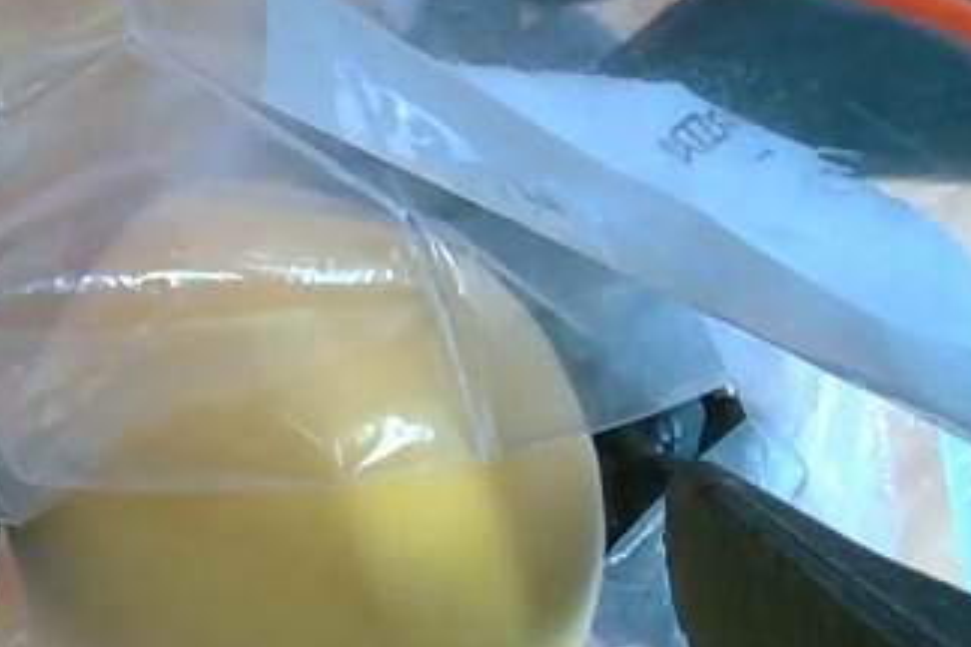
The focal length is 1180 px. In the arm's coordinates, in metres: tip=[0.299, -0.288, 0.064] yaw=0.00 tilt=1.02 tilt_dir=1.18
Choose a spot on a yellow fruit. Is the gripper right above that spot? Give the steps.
Yellow fruit: at (319, 564)
Spot straight below the gripper: (327, 473)
Gap right in the picture ≈ -0.011 m
Gap up in the picture ≈ -0.008 m
Picture right, in the arm's axes = (cos(yaw), sin(yaw)) = (cos(0.00), sin(0.00)) = (1.000, 0.000)
Picture up, in the arm's axes = (-sin(yaw), cos(yaw)) = (0.000, 1.000)
Move = gap right × picture right + gap up × picture up = -0.011 × (1.000, 0.000) + (-0.008) × (0.000, 1.000) = (-0.011, -0.008) m
New position = tip + move = (0.299, -0.288) + (-0.011, -0.008) = (0.288, -0.296) m
Distance to move = √((-0.011)² + (-0.008)²) = 0.014 m
Lined up (within 0.02 m)? 0.014 < 0.02, so yes
